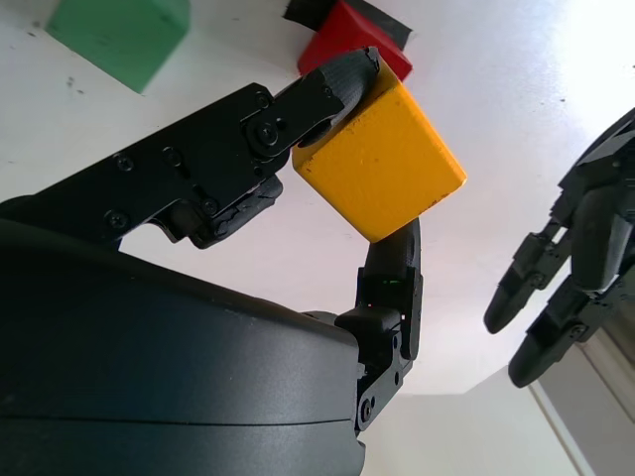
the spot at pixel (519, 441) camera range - 82.2 cm.
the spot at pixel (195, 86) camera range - 26.0 cm.
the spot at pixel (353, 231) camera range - 40.0 cm.
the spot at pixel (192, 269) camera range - 39.8 cm.
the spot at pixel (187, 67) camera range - 25.0 cm.
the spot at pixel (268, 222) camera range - 36.6 cm.
